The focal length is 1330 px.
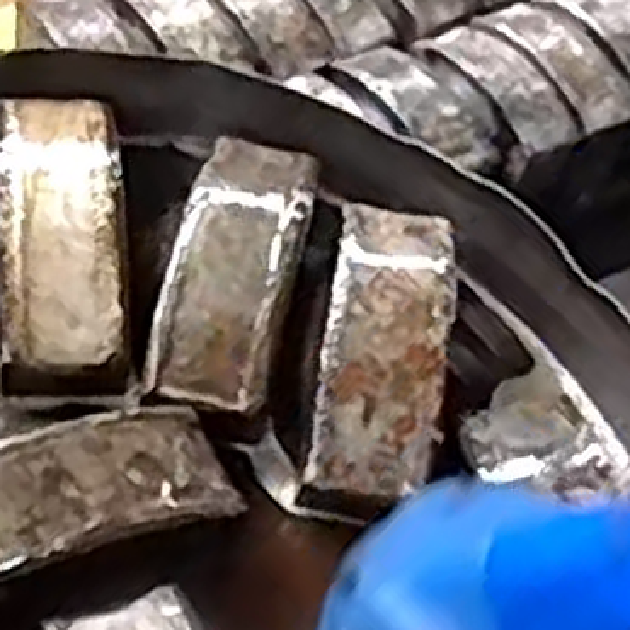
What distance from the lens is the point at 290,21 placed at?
3.601 feet

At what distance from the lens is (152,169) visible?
2.492 ft

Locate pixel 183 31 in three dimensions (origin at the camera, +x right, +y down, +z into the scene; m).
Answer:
(-0.107, -0.229, 1.066)

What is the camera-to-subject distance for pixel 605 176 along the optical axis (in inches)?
45.24

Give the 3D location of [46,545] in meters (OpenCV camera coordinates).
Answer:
(-0.108, 0.093, 0.534)

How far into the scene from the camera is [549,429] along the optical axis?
61.5 cm

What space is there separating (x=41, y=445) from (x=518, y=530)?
0.730 feet

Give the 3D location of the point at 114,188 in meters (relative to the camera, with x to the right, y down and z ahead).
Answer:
(-0.098, -0.062, 0.646)

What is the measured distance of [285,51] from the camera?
1.08m

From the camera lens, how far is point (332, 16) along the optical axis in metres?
1.11

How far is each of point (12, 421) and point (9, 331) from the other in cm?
4.5

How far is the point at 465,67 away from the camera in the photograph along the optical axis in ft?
3.57

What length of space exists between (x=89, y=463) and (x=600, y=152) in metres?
0.70

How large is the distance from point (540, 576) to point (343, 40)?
0.75 m

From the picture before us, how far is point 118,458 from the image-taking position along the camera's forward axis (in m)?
0.57

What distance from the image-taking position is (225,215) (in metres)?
0.65
